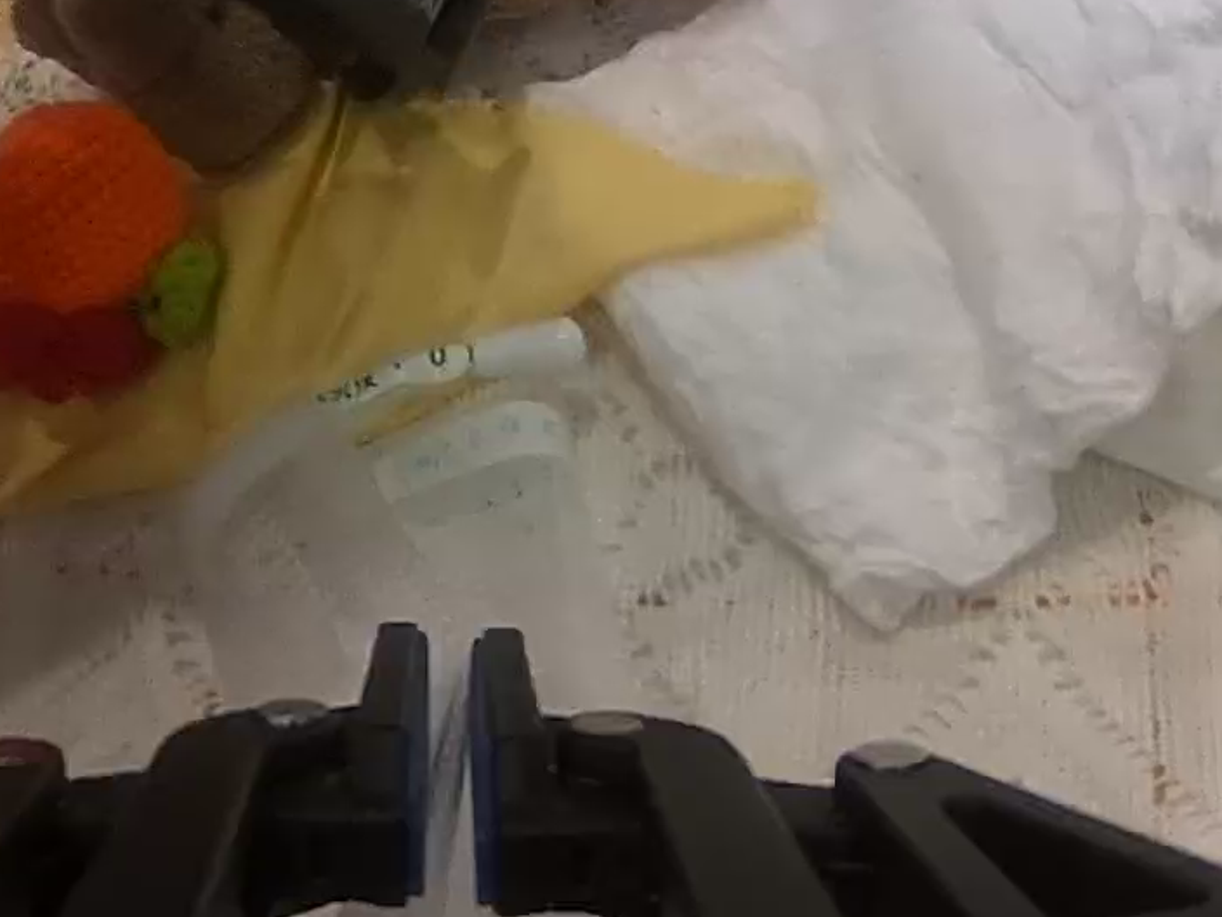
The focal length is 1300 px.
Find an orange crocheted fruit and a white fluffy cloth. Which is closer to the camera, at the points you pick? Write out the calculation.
Orange crocheted fruit: pixel (73, 202), depth ≈ 22.1 cm
White fluffy cloth: pixel (1104, 146), depth ≈ 16.0 cm
Depths: 16.0 < 22.1
Closer: white fluffy cloth
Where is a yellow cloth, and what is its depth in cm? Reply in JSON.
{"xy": [401, 224], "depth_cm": 23.3}
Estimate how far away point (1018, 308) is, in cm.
16.6
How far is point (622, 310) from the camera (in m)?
0.204
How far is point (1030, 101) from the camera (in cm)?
17.2
